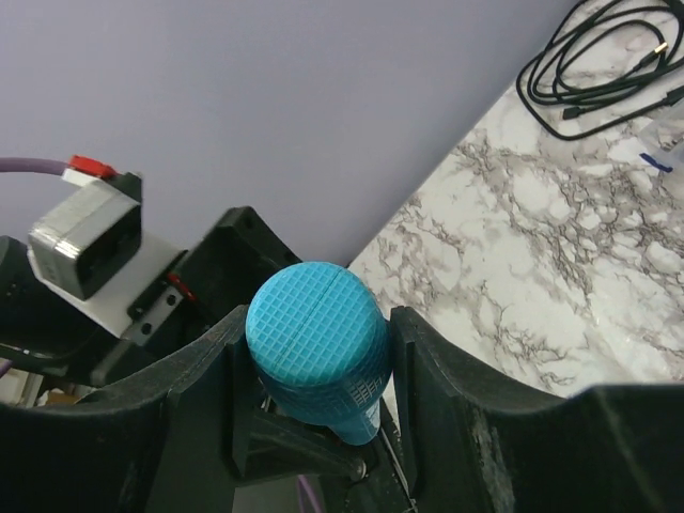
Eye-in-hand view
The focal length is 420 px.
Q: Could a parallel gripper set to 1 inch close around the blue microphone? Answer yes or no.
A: no
